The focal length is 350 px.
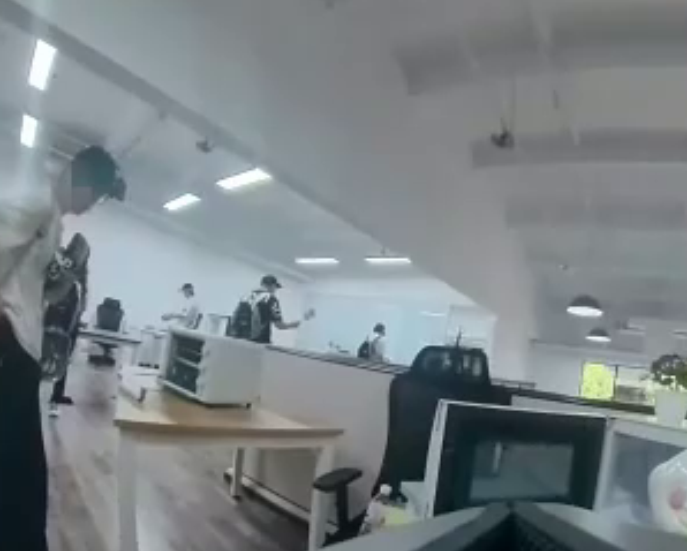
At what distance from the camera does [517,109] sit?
3090 mm

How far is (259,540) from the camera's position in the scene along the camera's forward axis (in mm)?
1582

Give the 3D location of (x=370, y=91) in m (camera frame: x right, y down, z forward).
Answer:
(0.138, -1.656, 3.112)

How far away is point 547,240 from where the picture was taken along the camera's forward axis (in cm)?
475.9

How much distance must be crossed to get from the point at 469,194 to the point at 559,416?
13.978 feet

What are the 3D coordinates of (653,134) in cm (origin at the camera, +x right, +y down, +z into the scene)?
(304.0, -168.8, 258.3)

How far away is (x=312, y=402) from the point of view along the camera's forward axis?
1747mm

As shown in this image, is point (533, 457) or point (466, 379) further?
point (466, 379)

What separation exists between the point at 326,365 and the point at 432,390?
23.47 inches

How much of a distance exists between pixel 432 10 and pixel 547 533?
327.2 cm

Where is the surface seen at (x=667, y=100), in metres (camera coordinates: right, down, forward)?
(2.625, -1.759, 2.046)

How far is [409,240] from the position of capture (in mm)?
3891

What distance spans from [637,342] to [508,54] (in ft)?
16.719

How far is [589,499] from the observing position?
1.539 feet

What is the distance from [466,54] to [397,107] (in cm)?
83.9

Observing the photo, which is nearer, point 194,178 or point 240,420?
point 240,420

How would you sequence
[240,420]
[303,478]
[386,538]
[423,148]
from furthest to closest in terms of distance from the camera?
[423,148] > [303,478] > [240,420] > [386,538]

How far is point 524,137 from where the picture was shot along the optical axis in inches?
139.46

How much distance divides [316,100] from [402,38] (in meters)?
0.951

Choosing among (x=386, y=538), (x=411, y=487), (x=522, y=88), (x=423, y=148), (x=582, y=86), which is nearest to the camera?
(x=386, y=538)

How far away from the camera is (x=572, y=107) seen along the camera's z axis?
272.9cm

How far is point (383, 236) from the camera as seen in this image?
3.634 meters

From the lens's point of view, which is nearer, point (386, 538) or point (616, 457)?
point (386, 538)
